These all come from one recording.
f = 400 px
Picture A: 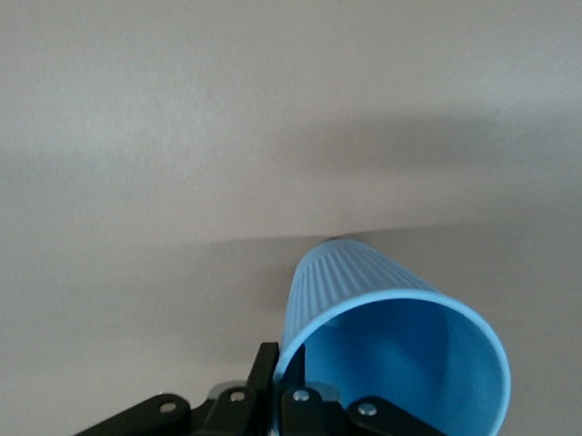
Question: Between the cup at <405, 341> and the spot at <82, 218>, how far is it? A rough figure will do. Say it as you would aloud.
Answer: Twenty centimetres

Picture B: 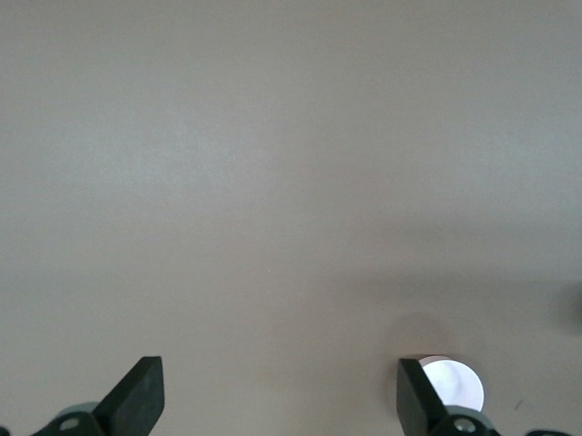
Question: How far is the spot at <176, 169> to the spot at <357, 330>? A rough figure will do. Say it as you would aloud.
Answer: Thirty-eight centimetres

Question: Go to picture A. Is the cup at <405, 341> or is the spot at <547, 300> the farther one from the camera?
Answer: The spot at <547, 300>

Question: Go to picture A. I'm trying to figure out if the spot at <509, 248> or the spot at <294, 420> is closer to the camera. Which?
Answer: The spot at <294, 420>

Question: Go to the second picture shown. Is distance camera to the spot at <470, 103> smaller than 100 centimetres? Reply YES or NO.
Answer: YES

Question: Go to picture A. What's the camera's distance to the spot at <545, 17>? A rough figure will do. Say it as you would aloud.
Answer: Twenty-one centimetres

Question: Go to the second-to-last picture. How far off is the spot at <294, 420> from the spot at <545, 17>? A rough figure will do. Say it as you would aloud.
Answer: Twenty-four centimetres

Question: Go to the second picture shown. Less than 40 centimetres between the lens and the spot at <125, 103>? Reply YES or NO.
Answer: NO

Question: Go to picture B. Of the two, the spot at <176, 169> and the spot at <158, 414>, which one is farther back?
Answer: The spot at <176, 169>

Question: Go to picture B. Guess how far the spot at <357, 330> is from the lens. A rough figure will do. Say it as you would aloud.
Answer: Sixty-two centimetres

